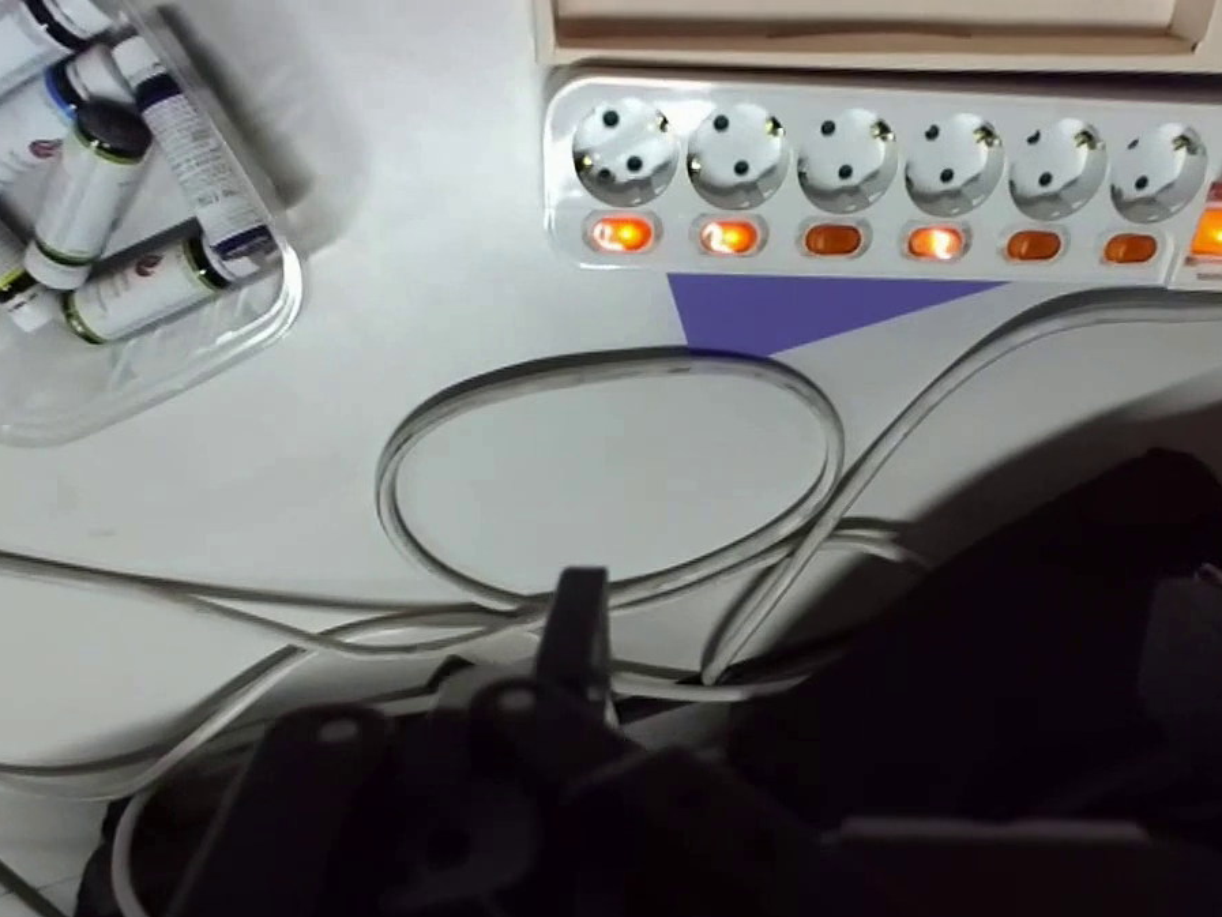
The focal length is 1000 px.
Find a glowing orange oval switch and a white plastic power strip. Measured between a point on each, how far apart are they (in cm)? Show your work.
Glowing orange oval switch: pixel (1128, 250), depth ≈ 41.2 cm
White plastic power strip: pixel (928, 179), depth ≈ 39.8 cm
Offset in the image plane ≈ 8.9 cm
Depth offset = 41.2 − 39.8 = 1.4 cm
Straight-line distance = √(offset in the image plane² + depth offset²) = √(8.9² + 1.4²) = 9.0 cm
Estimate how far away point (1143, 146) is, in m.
0.392
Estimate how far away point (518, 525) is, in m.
0.497
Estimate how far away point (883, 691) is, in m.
0.484
